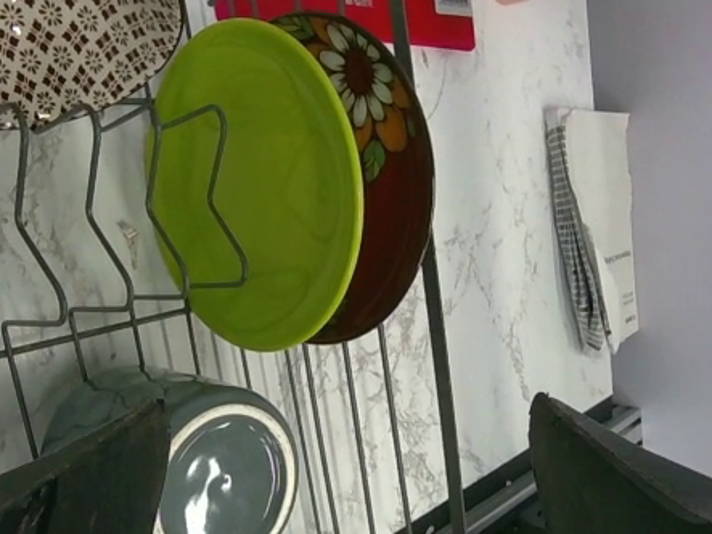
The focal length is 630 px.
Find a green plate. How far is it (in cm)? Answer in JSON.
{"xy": [290, 177], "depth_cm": 27.3}
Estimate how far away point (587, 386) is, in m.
0.694
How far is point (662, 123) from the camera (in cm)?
69.6
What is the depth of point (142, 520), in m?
0.129
